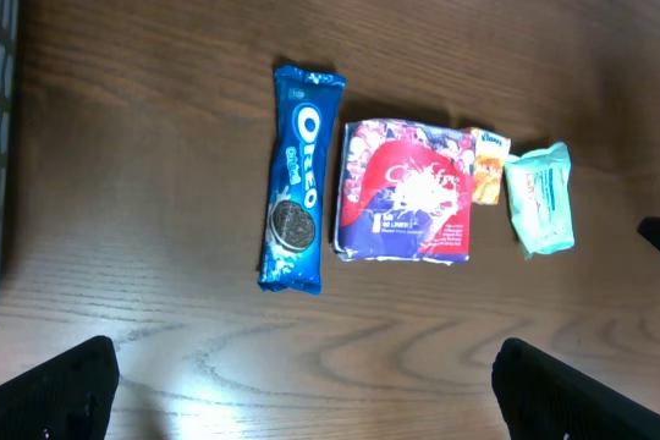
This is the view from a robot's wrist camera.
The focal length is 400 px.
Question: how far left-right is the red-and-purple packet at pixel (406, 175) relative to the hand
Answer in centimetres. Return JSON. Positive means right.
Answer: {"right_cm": 8.9}

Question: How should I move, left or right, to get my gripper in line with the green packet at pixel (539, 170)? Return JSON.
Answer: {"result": "right"}

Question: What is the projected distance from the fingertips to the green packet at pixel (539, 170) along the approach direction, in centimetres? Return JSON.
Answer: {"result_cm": 33.8}

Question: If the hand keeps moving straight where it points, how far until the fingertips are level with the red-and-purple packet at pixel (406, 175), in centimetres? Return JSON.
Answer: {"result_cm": 25.3}

